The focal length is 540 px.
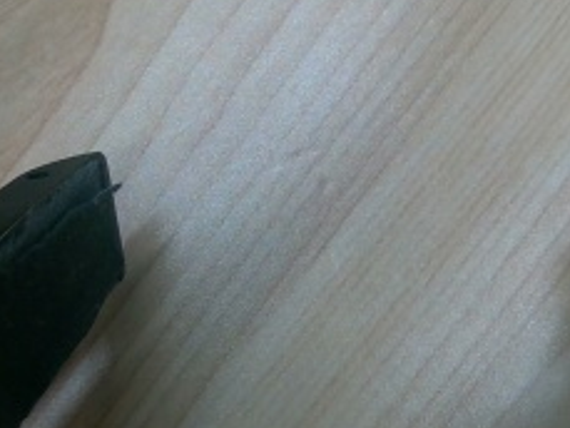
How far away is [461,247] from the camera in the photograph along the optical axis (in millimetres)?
94

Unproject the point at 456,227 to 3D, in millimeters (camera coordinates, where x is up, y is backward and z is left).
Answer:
(-2, -95, -31)

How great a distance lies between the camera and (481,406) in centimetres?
8.5

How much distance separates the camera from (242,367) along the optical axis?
0.298ft

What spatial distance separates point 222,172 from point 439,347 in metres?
0.050

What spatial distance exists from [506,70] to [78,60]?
0.088 metres

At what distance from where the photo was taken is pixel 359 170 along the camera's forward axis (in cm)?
10.1

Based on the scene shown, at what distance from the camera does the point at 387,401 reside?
87 mm

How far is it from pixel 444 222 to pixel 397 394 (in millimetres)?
31

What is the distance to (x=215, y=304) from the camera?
3.73 inches

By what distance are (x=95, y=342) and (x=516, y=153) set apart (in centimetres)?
8.2

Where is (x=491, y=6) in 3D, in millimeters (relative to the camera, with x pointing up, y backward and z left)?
(45, -111, -45)

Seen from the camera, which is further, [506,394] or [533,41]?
[533,41]

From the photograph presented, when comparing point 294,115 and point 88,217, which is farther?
point 294,115

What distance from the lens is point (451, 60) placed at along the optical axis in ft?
0.351

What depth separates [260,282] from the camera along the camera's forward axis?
9.5cm

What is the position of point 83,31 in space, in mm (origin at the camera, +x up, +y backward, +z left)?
(39, -118, 42)

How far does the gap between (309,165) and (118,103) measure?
4.1cm

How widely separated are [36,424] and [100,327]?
0.055 ft

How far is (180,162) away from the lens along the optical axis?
0.344 feet

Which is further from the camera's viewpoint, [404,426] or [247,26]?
[247,26]
